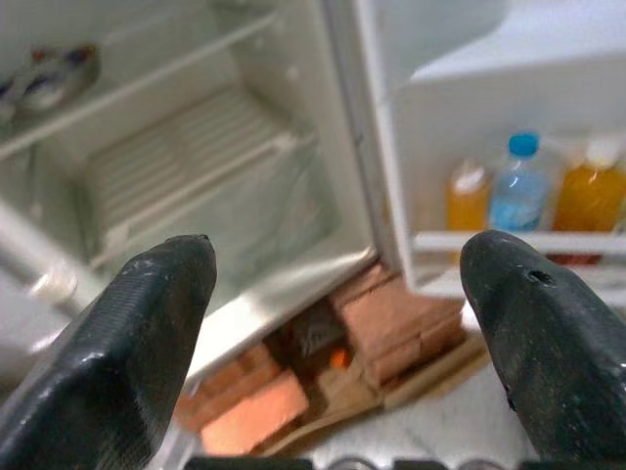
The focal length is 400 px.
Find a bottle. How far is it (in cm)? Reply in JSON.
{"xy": [520, 186], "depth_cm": 45.9}
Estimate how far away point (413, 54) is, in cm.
36.7
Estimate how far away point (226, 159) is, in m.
0.591
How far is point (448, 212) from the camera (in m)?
0.524
